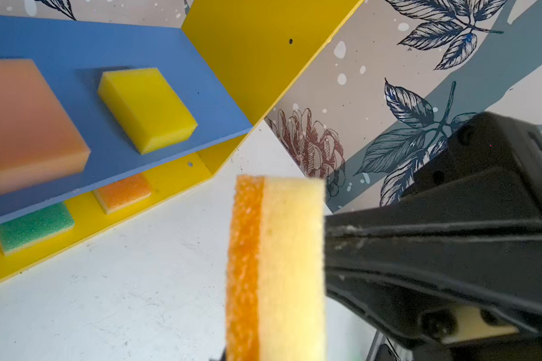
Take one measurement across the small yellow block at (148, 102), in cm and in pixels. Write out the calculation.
Real size ≈ 7.2 cm
Opposite edges: (119, 123), (171, 87)
Size in the image = √((171 − 119)² + (123 − 87)²) = 63 px
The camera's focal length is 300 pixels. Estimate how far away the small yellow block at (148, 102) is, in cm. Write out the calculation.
Distance = focal length × real size / size in the image = 300 × 7.2 / 63 = 34.3 cm
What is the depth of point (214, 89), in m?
0.464
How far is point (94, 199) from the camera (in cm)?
40.2
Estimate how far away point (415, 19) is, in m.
0.593
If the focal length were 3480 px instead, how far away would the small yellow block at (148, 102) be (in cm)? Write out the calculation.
Distance = focal length × real size / size in the image = 3480 × 7.2 / 63 = 397.7 cm
